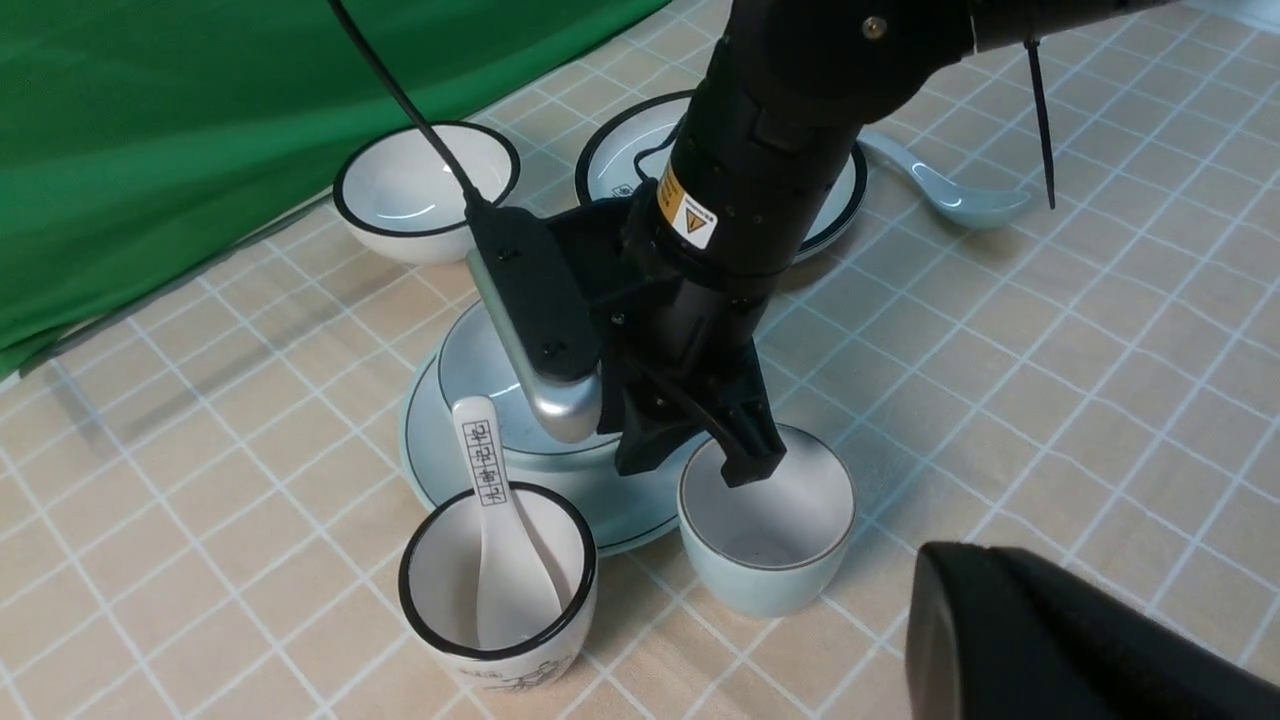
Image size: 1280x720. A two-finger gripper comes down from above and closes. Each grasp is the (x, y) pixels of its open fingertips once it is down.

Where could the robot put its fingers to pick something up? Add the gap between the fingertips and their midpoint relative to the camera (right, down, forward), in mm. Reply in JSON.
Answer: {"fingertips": [[904, 220], [952, 168]], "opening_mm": 66, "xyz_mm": [189, -118, 600]}

